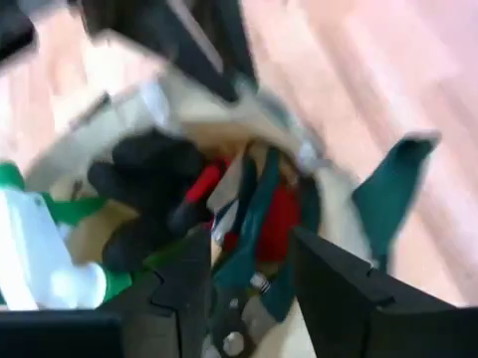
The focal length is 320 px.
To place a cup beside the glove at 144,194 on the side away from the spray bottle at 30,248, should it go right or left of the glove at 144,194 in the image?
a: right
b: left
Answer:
a: right
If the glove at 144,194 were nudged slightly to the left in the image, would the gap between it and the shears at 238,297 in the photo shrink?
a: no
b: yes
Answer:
a: no
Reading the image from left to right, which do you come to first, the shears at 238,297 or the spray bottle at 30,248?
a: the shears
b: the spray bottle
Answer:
b: the spray bottle
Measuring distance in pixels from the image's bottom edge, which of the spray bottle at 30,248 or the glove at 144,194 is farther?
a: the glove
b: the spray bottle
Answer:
a: the glove
